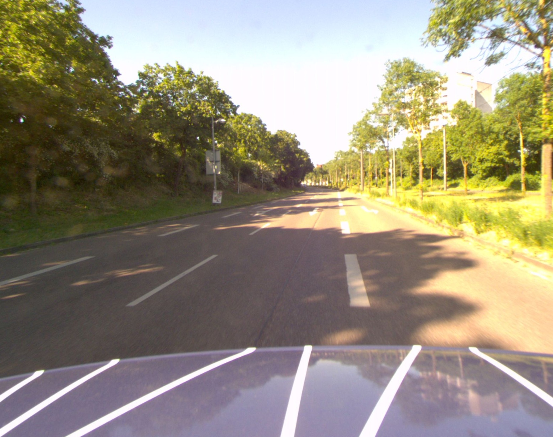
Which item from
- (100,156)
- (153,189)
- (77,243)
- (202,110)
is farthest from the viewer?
(153,189)

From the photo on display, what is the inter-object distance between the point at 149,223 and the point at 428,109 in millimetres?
14656

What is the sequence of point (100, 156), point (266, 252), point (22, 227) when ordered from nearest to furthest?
point (266, 252), point (22, 227), point (100, 156)

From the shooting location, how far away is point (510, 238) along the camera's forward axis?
592 cm

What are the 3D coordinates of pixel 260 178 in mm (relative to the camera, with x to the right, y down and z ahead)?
(-2030, -5689, 45430)

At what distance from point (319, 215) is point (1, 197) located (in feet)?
45.6

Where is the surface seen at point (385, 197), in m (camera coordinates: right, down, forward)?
(8.43, -1.60, 23.70)

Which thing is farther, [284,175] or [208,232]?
[284,175]

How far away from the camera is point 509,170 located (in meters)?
43.3

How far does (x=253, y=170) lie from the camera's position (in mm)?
42911

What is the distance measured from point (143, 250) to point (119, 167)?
14.1m

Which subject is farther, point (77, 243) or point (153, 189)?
point (153, 189)

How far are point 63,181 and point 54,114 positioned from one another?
5115 mm

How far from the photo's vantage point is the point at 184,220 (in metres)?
17.4

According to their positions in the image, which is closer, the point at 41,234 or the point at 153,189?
the point at 41,234

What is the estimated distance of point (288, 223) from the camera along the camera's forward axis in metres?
13.9

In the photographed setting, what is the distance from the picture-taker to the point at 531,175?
38761 millimetres

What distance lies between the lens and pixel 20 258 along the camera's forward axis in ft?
30.8

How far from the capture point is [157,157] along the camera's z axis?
24.6m

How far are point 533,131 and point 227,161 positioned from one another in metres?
26.9

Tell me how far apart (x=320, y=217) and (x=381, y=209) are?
494 centimetres

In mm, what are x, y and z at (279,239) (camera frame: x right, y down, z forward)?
(141, 625, 10072)

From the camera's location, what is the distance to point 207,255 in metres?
8.23
